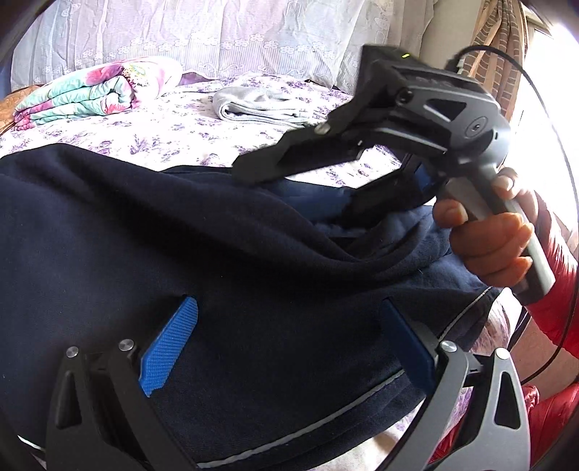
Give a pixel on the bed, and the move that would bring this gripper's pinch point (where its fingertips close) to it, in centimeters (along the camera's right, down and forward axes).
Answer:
(188, 134), offset (-15.1, -19.2, 15.9)

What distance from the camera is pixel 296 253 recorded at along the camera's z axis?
11.4 centimetres

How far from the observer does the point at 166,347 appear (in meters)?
0.07

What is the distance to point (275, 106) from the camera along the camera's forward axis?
0.43m

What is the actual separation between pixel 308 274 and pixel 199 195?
73 millimetres

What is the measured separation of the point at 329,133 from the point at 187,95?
664 millimetres

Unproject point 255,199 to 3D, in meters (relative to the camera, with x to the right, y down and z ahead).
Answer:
(-0.017, -0.021, 0.118)

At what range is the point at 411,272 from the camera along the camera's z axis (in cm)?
13.2

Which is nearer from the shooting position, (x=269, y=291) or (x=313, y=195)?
(x=269, y=291)

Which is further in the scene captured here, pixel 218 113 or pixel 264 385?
pixel 218 113

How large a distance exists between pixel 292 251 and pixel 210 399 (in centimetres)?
8.2

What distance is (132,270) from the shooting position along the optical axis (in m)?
0.10

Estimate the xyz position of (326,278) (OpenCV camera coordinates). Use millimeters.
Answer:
(21, 22, 117)

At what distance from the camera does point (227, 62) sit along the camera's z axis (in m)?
0.60

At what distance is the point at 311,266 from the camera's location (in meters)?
0.11

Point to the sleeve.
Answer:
(557, 308)

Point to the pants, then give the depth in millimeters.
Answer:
[152, 232], 111 millimeters

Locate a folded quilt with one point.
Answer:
[83, 98]

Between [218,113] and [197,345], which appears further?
[218,113]

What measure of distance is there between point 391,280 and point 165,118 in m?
0.44

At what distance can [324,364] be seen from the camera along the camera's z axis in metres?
0.09

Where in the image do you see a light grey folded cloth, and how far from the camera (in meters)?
(261, 105), 0.412 meters
